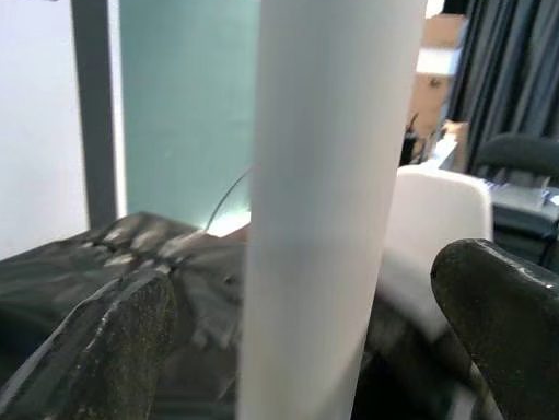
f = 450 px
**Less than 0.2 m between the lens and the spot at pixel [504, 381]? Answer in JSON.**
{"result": true}

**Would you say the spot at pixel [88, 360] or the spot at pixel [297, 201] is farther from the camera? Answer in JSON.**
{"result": "spot at pixel [297, 201]"}

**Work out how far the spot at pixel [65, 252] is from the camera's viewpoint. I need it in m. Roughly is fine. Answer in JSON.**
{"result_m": 0.51}

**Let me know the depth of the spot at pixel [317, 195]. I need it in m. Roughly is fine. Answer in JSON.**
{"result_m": 0.08}

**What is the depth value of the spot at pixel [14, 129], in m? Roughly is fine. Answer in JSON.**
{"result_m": 0.54}

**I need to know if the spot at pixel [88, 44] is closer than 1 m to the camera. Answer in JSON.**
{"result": true}

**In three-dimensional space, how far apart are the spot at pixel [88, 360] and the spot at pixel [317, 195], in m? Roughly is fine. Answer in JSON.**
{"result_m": 0.05}

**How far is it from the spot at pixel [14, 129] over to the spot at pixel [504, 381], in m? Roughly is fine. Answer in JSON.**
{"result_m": 0.60}

